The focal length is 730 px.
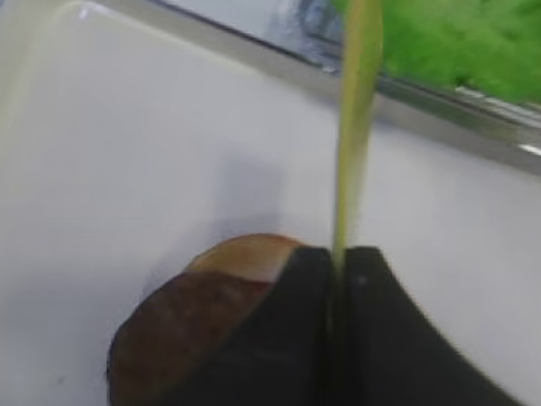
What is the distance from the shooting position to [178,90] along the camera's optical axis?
1.204ft

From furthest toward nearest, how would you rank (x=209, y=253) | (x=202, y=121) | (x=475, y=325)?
(x=202, y=121)
(x=209, y=253)
(x=475, y=325)

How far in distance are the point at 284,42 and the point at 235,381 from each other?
27.9cm

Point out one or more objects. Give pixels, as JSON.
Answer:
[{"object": "slice", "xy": [353, 101]}]

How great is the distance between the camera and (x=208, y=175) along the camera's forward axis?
14.01 inches

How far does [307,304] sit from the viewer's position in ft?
0.316

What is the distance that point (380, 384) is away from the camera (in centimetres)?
7.6

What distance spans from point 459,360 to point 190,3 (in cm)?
31.7

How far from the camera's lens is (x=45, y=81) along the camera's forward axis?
39.1cm

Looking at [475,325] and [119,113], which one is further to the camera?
[119,113]

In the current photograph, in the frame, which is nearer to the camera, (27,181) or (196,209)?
(196,209)

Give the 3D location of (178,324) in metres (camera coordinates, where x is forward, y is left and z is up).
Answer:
(0.310, 0.037, -0.049)

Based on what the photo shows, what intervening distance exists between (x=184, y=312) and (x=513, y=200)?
0.146 meters

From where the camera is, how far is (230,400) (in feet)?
0.241

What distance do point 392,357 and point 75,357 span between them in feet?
1.003

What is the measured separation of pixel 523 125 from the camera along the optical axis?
0.288 metres

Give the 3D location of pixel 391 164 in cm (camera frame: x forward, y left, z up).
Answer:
(32.7, -5.5, 1.7)

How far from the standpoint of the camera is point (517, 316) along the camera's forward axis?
11.90 inches
